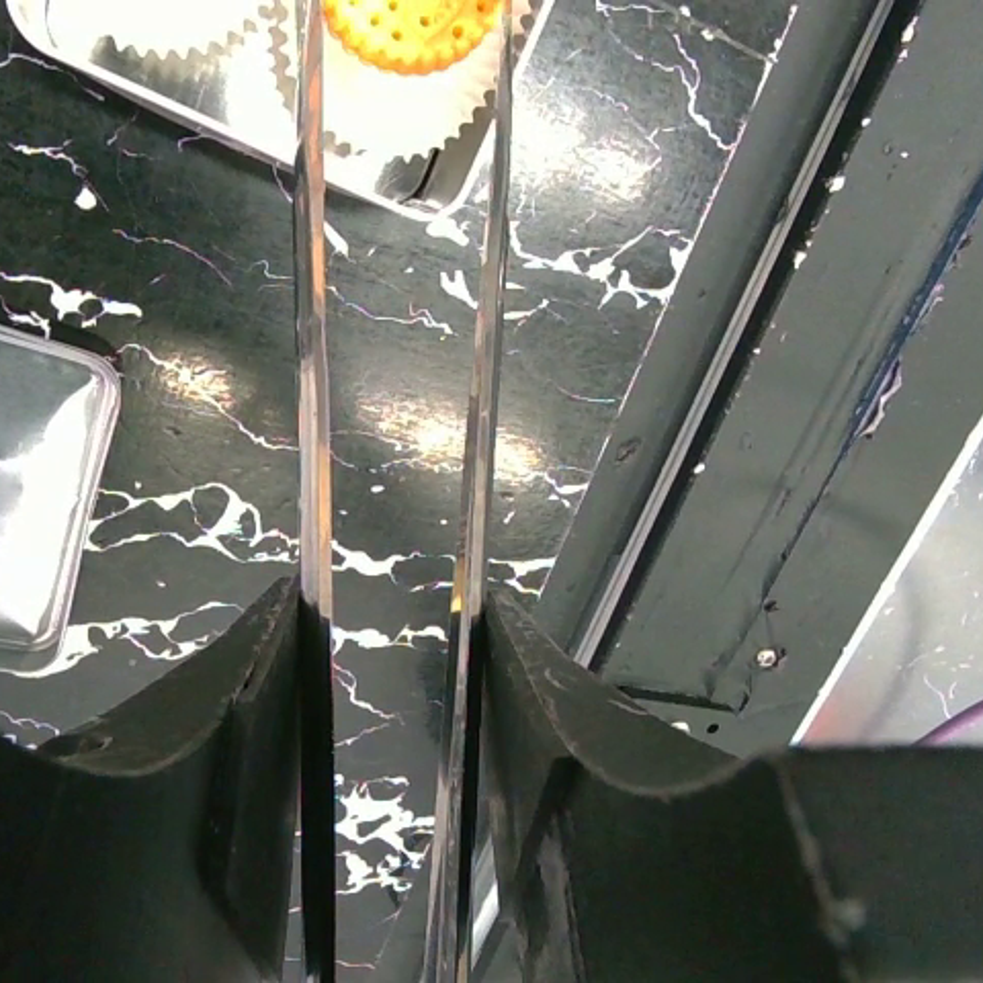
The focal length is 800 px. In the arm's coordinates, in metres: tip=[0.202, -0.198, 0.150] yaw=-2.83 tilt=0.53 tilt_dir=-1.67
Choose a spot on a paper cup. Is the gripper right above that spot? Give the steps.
Paper cup: at (398, 121)
Where the gripper would land: (313, 407)
Gap right in the picture ≈ 0.022 m
Gap up in the picture ≈ 0.089 m
Picture right, in the arm's axes = (cos(yaw), sin(yaw)) = (cos(-2.83), sin(-2.83)) = (-0.952, -0.307)
Picture up, in the arm's axes = (-sin(yaw), cos(yaw)) = (0.307, -0.952)
Move = gap right * picture right + gap up * picture up = 0.022 * (-0.952, -0.307) + 0.089 * (0.307, -0.952) = (0.006, -0.091) m
New position = tip + move = (0.202, -0.198) + (0.006, -0.091) = (0.208, -0.289) m
Distance to move = sqrt(0.006^2 + (-0.091)^2) = 0.091 m
Lined up (within 0.02 m)? 0.091 >= 0.02, so no
